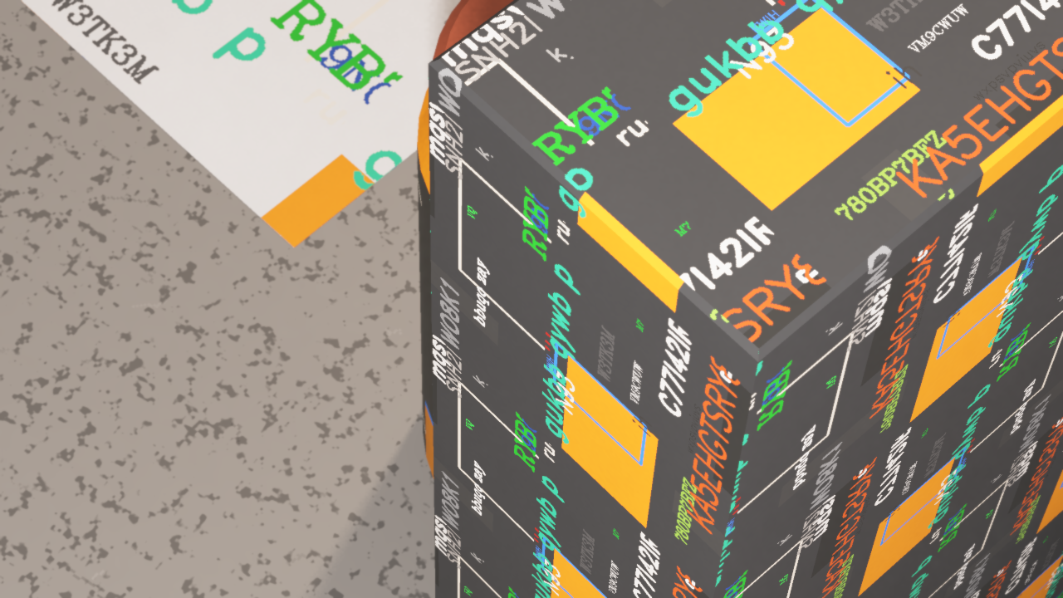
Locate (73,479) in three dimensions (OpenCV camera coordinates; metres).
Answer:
(-0.095, 0.038, 0.580)

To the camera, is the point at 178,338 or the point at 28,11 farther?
the point at 28,11

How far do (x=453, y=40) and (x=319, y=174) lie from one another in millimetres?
150

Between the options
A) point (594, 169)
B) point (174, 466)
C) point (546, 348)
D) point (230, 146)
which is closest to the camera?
point (594, 169)

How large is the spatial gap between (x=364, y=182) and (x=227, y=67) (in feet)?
0.145

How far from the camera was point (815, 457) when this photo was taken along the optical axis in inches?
12.60

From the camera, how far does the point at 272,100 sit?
62.9cm

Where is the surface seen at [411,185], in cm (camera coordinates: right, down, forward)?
(-2.7, -2.5, 61.9)

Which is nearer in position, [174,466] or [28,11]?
[174,466]

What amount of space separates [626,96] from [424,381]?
0.258m

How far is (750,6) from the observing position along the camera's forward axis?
0.993 ft

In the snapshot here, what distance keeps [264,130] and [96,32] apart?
48mm

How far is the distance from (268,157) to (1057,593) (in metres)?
0.214

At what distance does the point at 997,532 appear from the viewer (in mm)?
424

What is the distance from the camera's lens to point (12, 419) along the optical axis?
0.587 meters

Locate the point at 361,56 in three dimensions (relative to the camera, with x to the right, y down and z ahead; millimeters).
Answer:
(-39, -55, 636)

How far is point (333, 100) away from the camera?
630mm

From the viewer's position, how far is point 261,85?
0.631 meters

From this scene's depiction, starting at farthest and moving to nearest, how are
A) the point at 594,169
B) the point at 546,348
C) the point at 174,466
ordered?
the point at 174,466
the point at 546,348
the point at 594,169

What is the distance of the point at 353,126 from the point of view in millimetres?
626

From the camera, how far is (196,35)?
2.094ft

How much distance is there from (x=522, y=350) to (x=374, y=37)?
0.320m

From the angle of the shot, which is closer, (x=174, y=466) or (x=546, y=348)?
(x=546, y=348)
